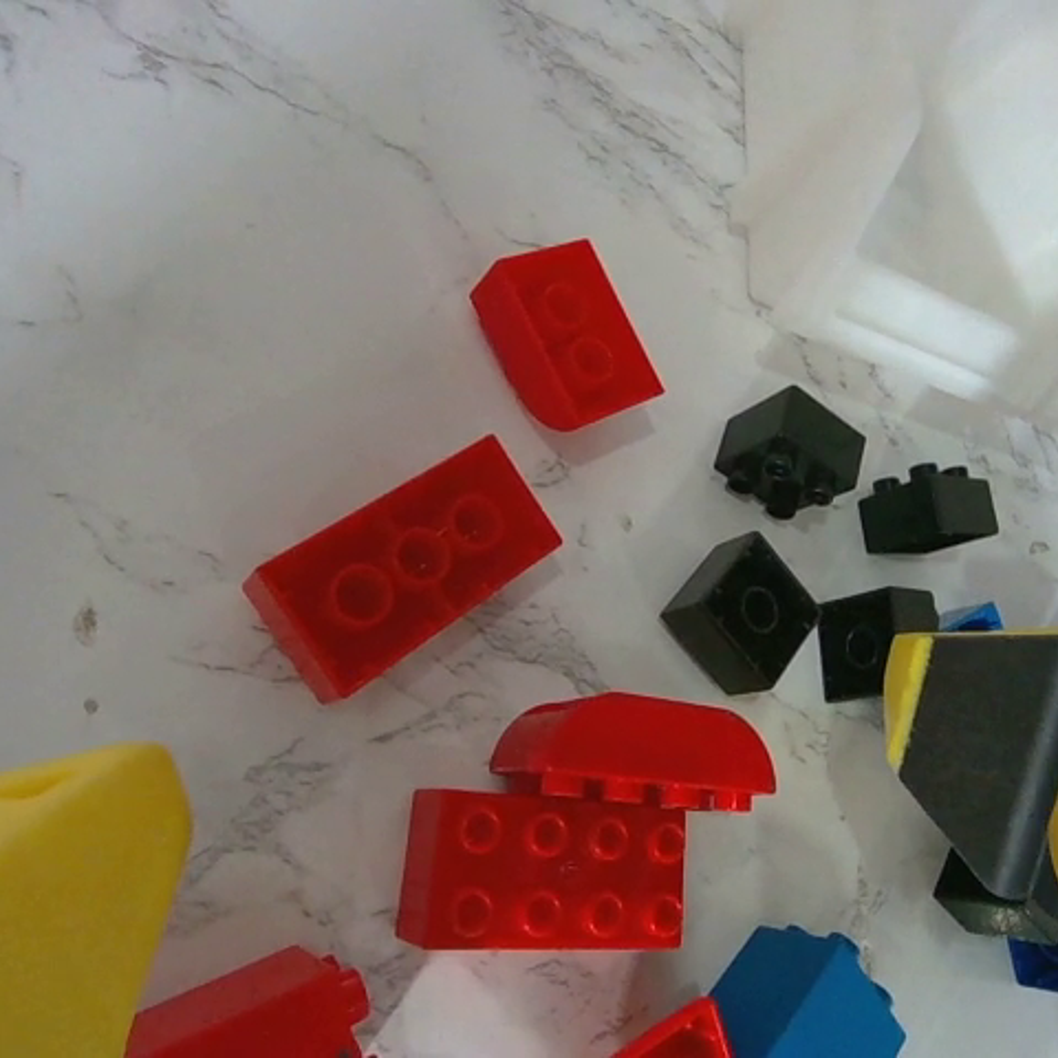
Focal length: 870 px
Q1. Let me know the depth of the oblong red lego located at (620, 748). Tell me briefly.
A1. Depth: 19.3cm.

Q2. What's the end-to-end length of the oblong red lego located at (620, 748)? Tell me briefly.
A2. Roughly 6.6cm.

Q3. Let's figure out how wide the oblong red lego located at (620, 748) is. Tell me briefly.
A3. My estimate is 2.4cm.

